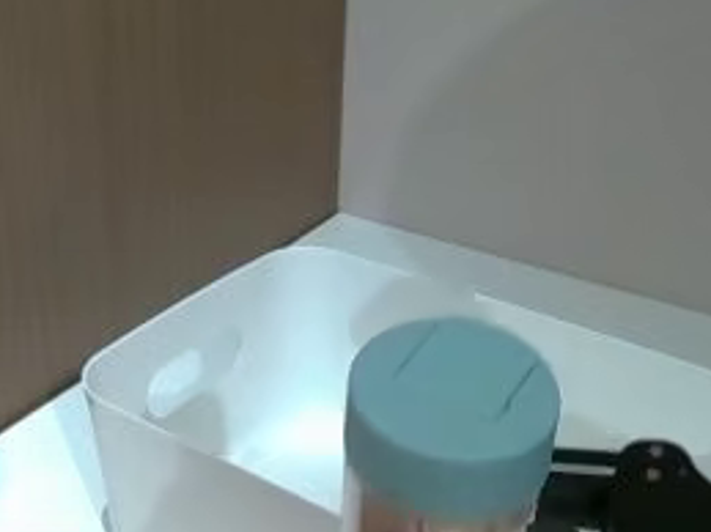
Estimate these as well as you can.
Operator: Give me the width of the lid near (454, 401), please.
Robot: 1.9 inches
